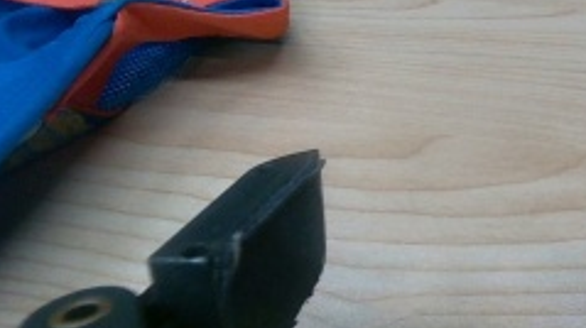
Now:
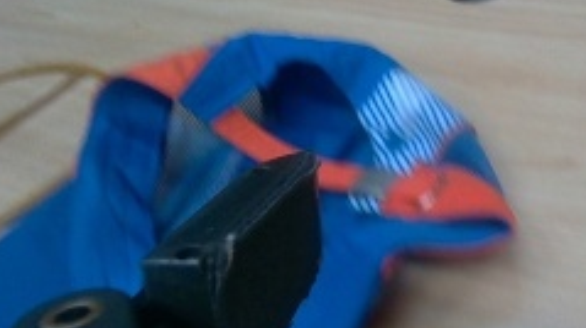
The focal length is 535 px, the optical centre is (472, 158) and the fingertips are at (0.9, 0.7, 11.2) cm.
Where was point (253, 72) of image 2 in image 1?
out of view
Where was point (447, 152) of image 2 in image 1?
out of view
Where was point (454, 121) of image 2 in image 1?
out of view
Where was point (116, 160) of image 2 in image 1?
out of view
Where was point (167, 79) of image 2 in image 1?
out of view
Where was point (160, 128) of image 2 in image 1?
out of view
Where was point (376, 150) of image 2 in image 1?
out of view
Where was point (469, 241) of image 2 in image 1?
[232, 14]
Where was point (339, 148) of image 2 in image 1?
out of view
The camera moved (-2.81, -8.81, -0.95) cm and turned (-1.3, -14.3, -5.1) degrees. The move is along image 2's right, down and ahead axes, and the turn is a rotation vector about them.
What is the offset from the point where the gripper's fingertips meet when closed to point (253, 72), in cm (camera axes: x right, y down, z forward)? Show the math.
Match in image 1: out of view, so can't triangulate
Estimated depth ≈ 26.5 cm
Right of the camera = (x − centre x) × depth ÷ focal length = (253 − 472) × 26.5 ÷ 535 = -10.8 cm
Down from the camera = (y − centre y) × depth ÷ focal length = (72 − 158) × 26.5 ÷ 535 = -4.3 cm
From the fingertips = (right, down, depth) − fingertips = (-10.8, -4.3, 26.5) − (0.9, 0.7, 11.2) = (-11.7, -5.0, 15.3) cm
Would closing now pinch that exact spot? no
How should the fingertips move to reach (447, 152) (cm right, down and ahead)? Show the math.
Match in image 1: out of view, so can't triangulate
Estimated depth ≈ 24.6 cm
Right of the camera = (x − centre x) × depth ÷ focal length = (447 − 472) × 24.6 ÷ 535 = -1.1 cm
Down from the camera = (y − centre y) × depth ÷ focal length = (152 − 158) × 24.6 ÷ 535 = -0.3 cm
From the fingertips = (right, down, depth) − fingertips = (-1.1, -0.3, 24.6) − (0.9, 0.7, 11.2) = (-2.0, -1.0, 13.4) cm
Would closing now pinch that exact spot? no
